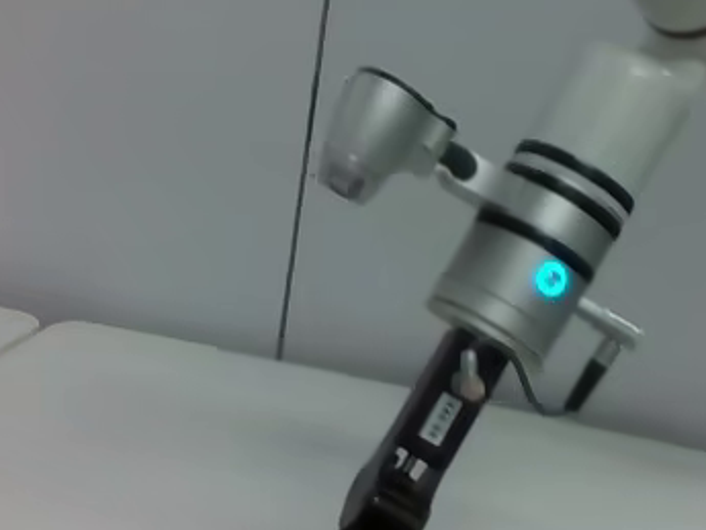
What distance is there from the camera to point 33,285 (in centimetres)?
89.4

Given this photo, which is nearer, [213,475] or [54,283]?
[213,475]

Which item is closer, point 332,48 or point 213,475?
point 213,475

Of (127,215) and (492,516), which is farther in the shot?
(127,215)

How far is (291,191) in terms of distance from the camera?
2.787 ft

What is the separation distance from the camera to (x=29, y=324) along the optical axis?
2.815ft

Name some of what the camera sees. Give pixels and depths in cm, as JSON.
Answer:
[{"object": "grey wall", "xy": [62, 15], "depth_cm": 84.3}]

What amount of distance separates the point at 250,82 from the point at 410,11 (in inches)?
4.63

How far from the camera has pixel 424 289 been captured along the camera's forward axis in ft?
2.797

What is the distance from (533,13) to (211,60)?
0.704 ft

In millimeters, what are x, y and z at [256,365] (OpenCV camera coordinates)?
(-66, 69, 852)

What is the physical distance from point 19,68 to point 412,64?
0.272m

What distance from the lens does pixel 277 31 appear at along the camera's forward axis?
2.703 feet

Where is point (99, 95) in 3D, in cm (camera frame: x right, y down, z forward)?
(-17.4, -11.7, 85.3)

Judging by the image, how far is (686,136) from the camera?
801 mm

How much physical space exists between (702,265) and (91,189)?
0.418 m

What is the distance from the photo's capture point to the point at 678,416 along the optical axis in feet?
2.760

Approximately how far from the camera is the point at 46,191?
876mm
